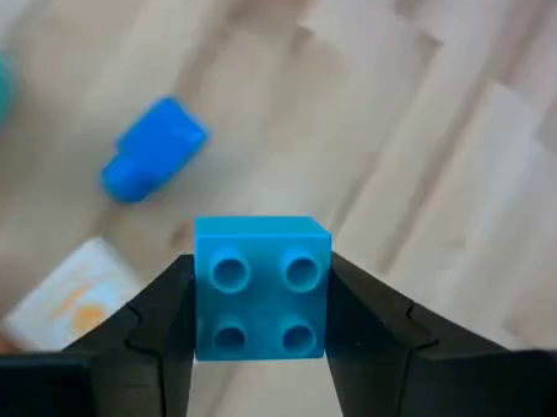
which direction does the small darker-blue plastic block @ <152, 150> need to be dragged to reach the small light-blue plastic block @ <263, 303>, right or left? right
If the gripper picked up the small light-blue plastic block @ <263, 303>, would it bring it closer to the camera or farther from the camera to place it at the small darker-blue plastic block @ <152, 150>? farther
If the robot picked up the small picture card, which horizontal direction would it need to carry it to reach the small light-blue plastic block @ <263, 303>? right
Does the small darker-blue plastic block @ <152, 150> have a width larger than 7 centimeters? no
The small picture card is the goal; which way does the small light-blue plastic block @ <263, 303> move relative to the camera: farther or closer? farther
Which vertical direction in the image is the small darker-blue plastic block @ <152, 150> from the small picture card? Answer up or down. up
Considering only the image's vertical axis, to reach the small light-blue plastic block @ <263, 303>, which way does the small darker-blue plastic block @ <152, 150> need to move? down
